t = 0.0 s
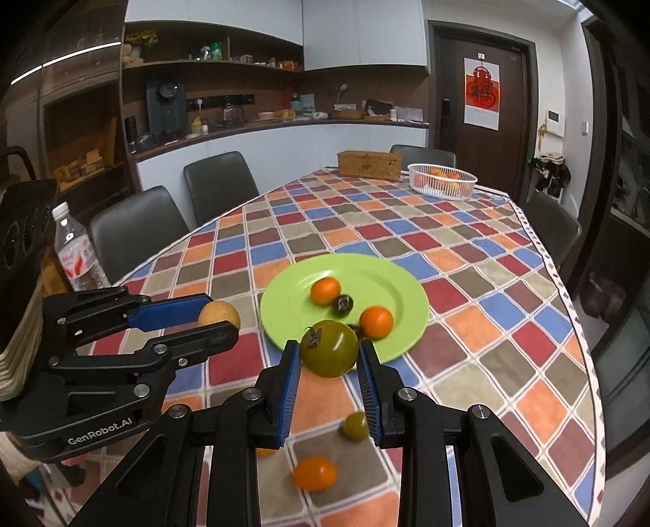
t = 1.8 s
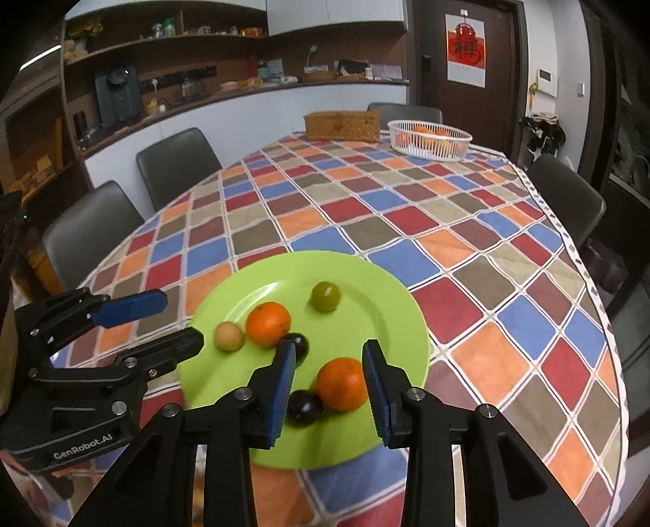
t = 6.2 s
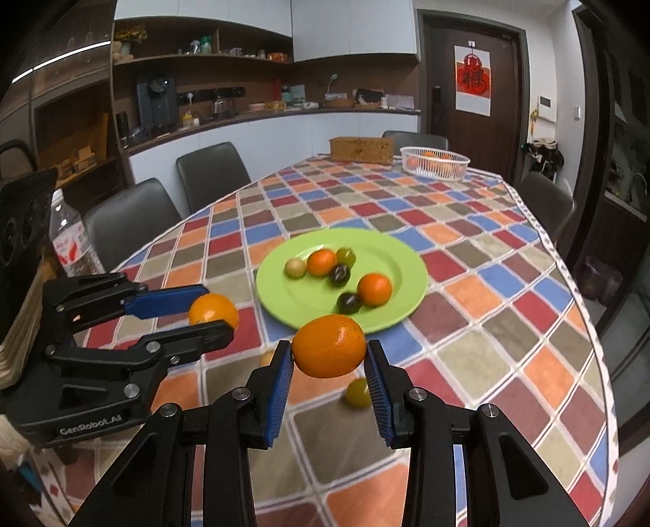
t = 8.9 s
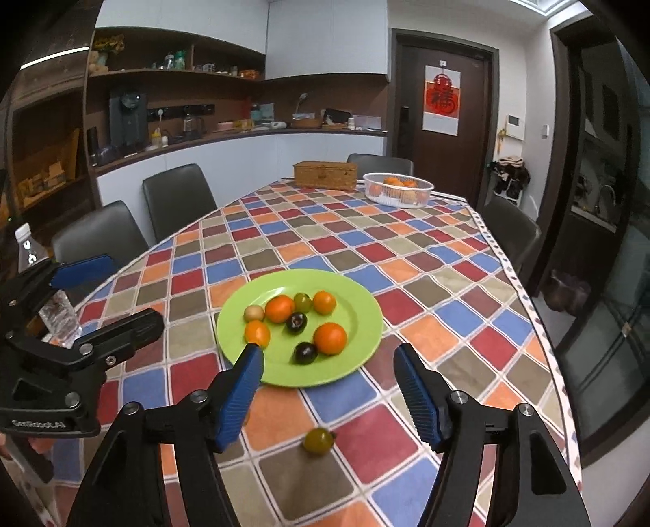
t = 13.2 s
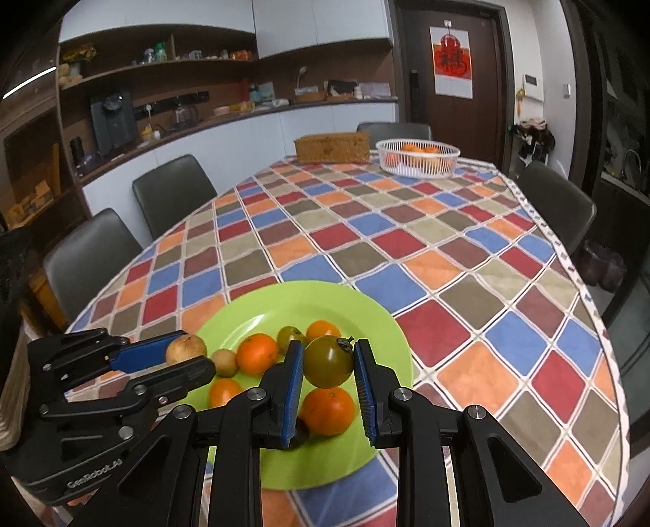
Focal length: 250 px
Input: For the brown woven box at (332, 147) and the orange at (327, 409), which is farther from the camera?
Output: brown woven box
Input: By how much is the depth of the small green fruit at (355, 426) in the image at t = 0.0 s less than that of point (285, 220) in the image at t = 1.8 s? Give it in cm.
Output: 19.3
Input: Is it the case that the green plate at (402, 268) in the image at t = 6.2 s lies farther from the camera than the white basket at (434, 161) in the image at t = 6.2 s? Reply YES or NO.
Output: NO
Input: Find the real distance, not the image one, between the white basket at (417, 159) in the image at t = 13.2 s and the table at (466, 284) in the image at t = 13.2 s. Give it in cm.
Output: 47.8
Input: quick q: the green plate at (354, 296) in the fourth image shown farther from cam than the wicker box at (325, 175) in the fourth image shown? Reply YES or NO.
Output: NO
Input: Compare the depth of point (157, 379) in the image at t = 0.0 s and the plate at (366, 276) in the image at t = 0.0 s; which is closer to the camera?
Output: point (157, 379) in the image at t = 0.0 s
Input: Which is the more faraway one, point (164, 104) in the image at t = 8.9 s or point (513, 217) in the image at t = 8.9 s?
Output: point (164, 104) in the image at t = 8.9 s
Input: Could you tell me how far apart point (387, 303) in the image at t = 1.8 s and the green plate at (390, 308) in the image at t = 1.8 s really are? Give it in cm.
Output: 0.6
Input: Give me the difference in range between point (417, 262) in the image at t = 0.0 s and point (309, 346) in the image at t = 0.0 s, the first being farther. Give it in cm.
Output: 31.7
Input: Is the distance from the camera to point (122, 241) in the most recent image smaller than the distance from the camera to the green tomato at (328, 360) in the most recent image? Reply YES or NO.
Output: NO
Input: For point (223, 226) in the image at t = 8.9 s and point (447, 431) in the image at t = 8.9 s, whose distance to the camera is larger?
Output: point (223, 226) in the image at t = 8.9 s
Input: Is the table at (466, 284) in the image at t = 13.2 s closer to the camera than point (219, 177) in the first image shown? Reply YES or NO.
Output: YES
